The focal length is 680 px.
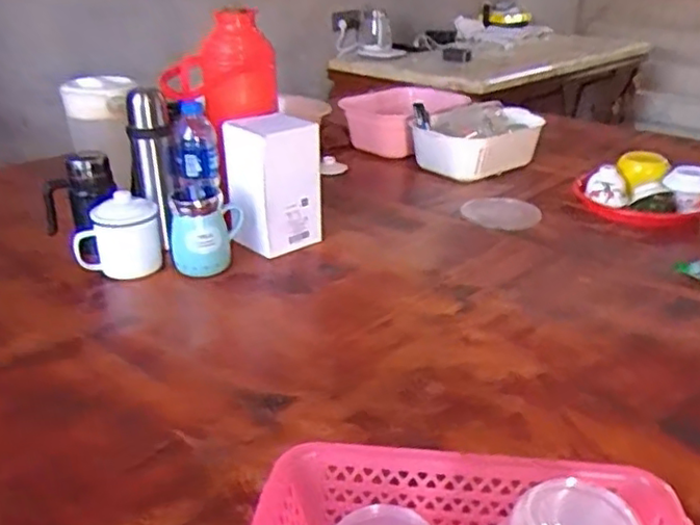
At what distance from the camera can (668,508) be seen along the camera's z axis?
504 mm

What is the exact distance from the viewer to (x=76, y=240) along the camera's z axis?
1.006m

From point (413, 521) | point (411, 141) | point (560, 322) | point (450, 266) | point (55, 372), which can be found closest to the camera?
point (413, 521)

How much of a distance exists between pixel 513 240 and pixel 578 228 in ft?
0.604

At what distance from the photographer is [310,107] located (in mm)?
1639

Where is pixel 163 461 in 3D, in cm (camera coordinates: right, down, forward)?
(-18.2, 19.4, 66.6)

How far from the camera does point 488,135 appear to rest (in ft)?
4.779

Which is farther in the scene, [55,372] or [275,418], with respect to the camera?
[55,372]

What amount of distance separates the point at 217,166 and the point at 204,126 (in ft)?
0.223

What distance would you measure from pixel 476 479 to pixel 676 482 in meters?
0.216

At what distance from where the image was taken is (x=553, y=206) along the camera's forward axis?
1.356m

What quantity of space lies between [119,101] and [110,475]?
710 mm

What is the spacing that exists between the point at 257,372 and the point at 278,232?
1.136 feet

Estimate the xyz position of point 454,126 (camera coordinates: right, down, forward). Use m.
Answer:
(0.251, -0.329, 1.646)

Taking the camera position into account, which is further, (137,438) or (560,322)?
(560,322)

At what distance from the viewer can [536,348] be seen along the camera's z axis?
33.87 inches

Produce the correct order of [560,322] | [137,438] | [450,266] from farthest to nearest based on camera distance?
1. [450,266]
2. [560,322]
3. [137,438]

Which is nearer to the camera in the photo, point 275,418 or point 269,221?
point 275,418

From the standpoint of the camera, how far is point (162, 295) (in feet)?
3.245

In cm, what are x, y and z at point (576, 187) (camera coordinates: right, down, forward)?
(46.5, -15.4, 139.7)

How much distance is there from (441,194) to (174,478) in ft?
2.981

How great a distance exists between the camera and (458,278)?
40.54 inches

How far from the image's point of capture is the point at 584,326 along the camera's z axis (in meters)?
0.907
